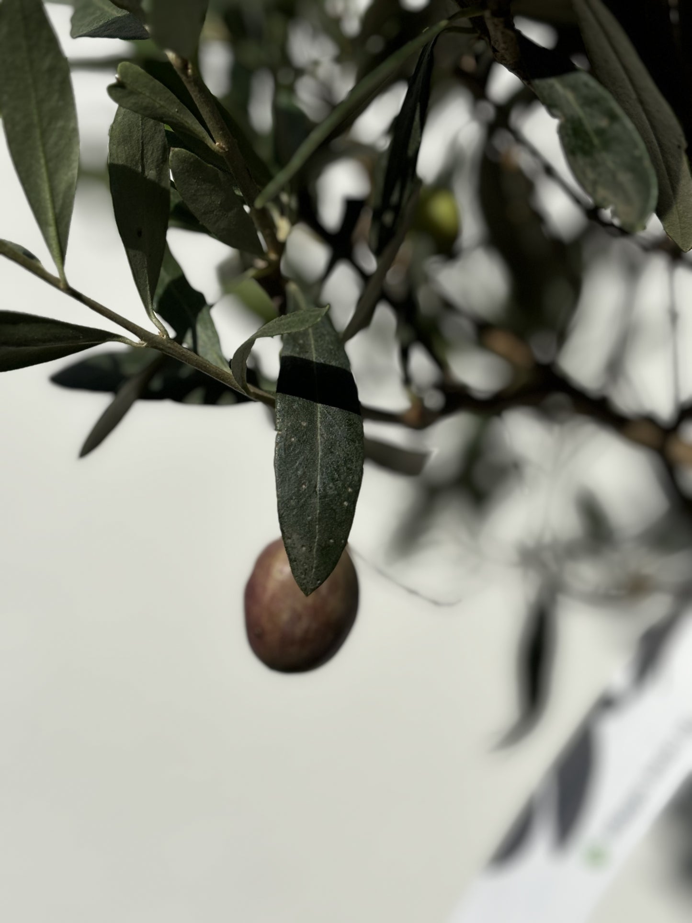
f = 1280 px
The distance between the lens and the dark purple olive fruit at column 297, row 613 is 21.9 cm.
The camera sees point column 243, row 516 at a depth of 38.3 cm.
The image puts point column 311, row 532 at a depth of 17.3 cm.
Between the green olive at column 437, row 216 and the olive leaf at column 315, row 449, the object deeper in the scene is the green olive.
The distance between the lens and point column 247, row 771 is 39.0 cm.
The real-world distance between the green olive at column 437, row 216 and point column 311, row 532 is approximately 13.5 cm.
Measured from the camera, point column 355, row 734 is 39.1 cm away.
